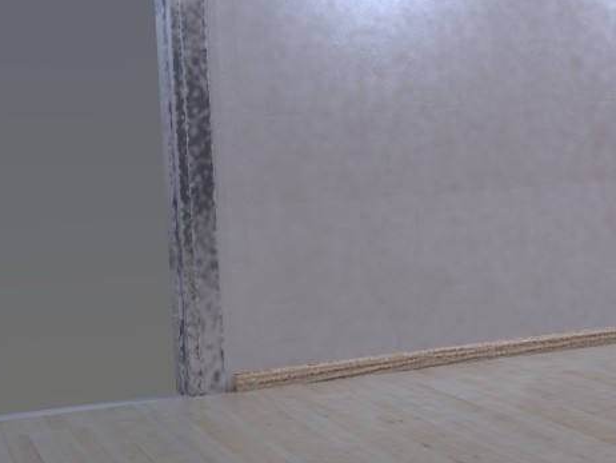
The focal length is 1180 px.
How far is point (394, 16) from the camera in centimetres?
325

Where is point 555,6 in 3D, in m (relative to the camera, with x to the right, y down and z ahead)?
(0.73, -0.66, 3.43)

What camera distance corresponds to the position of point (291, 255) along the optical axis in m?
3.18

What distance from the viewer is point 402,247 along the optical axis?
329cm

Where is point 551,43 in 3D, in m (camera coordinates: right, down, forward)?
(0.71, -0.55, 3.43)

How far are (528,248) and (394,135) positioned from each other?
1.75 feet

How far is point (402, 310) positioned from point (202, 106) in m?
0.80

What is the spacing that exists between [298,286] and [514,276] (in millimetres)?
658

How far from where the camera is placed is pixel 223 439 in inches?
103

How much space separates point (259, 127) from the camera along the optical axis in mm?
3133

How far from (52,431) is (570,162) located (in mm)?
1660

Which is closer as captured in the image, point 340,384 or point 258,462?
point 258,462

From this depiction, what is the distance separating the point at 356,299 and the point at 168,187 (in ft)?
1.97

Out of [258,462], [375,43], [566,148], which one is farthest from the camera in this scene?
[566,148]

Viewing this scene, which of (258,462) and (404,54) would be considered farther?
(404,54)

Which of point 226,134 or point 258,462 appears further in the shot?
point 226,134

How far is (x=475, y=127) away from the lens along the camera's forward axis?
3.35 meters

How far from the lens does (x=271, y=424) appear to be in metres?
2.73

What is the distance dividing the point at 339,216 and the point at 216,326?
45cm

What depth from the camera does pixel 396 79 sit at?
3.26 metres

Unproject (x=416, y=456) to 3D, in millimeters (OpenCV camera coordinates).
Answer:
(216, 446, 2390)

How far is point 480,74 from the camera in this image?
3352 millimetres

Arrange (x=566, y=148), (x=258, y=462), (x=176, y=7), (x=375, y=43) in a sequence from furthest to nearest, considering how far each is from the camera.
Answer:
(x=566, y=148)
(x=375, y=43)
(x=176, y=7)
(x=258, y=462)
